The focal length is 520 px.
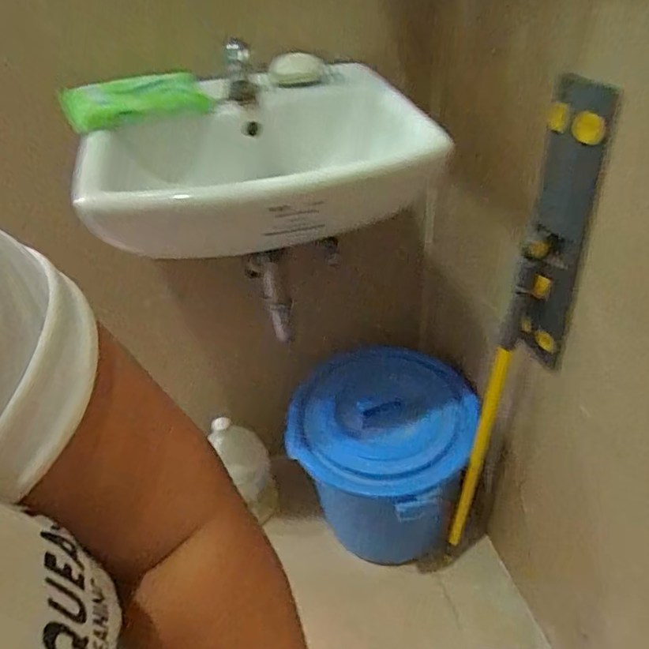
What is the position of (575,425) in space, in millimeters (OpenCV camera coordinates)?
(438, 177, 904)

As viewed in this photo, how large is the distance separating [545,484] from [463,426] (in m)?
0.200

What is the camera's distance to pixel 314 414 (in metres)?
0.993

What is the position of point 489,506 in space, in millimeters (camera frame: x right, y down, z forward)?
(336, 371, 1057)

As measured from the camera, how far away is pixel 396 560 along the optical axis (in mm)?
1100

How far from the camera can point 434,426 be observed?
3.122ft

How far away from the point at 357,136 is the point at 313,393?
19.96 inches

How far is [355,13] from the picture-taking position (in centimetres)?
64.2

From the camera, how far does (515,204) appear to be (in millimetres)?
713

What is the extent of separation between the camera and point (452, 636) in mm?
986

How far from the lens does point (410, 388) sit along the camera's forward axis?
1.004m

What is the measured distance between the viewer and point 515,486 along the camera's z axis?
39.95 inches

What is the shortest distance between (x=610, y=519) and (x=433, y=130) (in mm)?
726

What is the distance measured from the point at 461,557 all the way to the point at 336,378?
17.96 inches

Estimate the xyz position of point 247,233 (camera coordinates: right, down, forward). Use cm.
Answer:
(-8.7, -10.4, 58.9)

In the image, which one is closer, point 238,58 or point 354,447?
point 238,58

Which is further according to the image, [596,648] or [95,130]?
[596,648]

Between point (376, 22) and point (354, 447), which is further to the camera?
point (354, 447)

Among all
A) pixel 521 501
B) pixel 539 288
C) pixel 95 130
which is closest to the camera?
pixel 95 130

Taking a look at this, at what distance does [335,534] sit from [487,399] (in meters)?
0.452

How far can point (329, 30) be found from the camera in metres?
0.742

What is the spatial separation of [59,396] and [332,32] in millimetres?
708

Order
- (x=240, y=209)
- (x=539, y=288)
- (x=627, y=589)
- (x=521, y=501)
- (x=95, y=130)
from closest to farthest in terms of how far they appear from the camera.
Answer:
1. (x=240, y=209)
2. (x=95, y=130)
3. (x=539, y=288)
4. (x=627, y=589)
5. (x=521, y=501)
